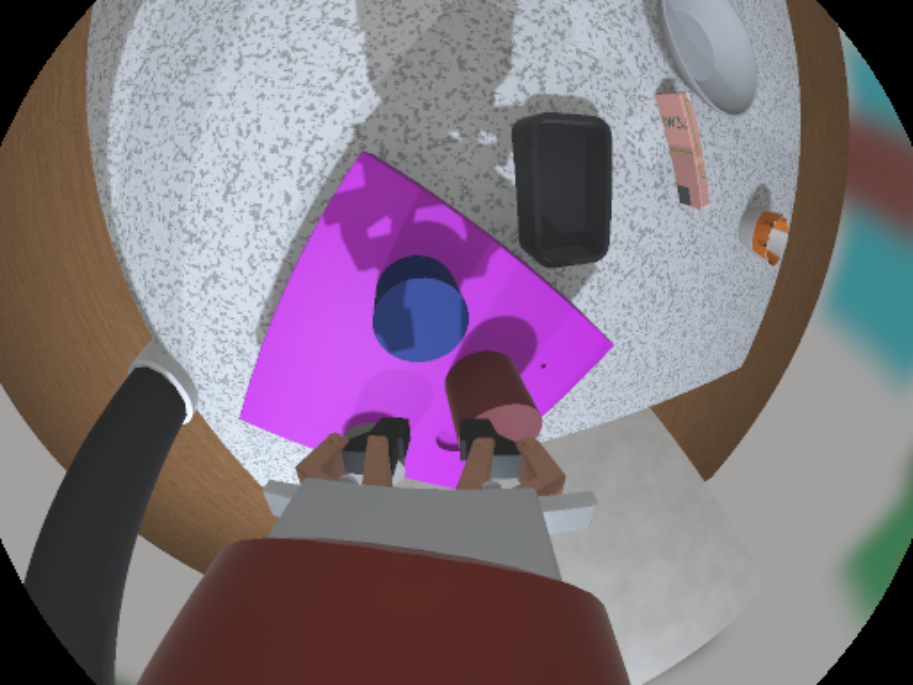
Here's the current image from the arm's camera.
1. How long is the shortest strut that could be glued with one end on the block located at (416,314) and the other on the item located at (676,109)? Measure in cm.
About 15.3 cm
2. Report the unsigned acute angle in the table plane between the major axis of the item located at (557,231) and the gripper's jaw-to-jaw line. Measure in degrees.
About 83°
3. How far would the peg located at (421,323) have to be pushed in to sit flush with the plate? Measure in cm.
About 3.0 cm
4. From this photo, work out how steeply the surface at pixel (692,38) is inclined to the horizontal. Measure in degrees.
About 0°
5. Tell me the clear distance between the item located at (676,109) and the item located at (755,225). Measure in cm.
About 11.1 cm
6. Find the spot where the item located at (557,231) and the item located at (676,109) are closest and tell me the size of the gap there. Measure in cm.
About 8.5 cm
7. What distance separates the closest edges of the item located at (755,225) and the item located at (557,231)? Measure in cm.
About 23.2 cm
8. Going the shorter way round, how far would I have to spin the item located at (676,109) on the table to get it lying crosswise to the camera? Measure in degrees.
About 62°
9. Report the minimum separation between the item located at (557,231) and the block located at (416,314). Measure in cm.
About 0.6 cm
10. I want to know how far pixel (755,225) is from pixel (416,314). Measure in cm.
About 38.9 cm
